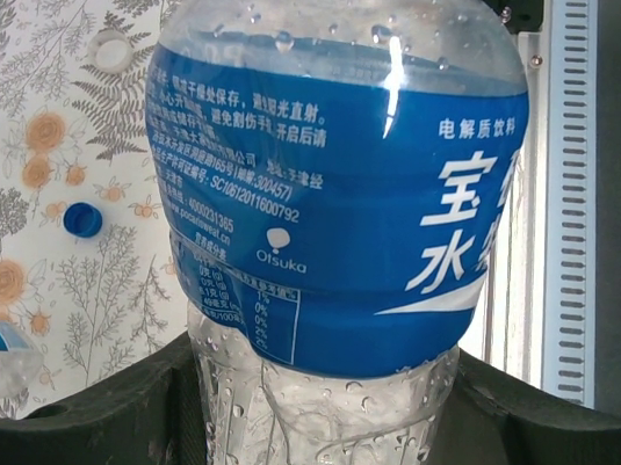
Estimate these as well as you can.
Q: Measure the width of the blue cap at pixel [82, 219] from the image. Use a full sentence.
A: Measured across, the blue cap at pixel [82, 219] comes to 3.4 centimetres.
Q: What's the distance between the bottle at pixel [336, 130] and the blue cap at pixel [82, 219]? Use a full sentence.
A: Measured in 3D, the distance from the bottle at pixel [336, 130] to the blue cap at pixel [82, 219] is 40.9 centimetres.
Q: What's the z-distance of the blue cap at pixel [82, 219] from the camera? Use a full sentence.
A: From the lens, the blue cap at pixel [82, 219] is about 40.7 centimetres away.
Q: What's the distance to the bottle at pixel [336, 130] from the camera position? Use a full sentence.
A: The depth at the bottle at pixel [336, 130] is 5.7 centimetres.
